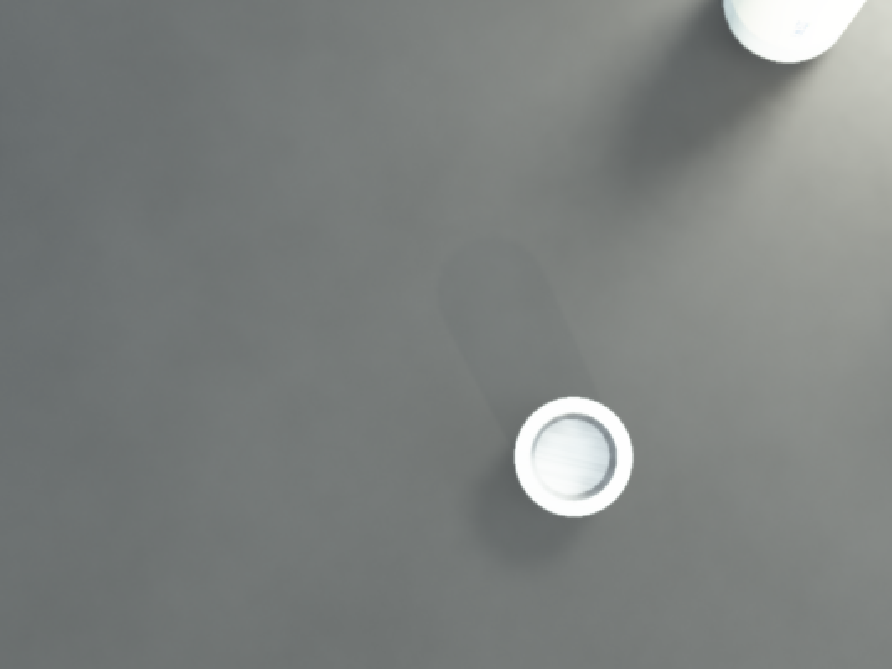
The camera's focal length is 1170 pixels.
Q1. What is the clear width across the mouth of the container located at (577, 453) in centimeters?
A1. 3.0 cm.

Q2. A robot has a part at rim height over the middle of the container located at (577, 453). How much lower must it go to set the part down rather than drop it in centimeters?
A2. 2.3 cm.

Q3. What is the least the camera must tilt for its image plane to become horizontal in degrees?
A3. 7°.

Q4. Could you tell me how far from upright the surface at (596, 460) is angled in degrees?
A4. 90°.

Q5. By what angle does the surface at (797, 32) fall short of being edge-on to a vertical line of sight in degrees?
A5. 0°.

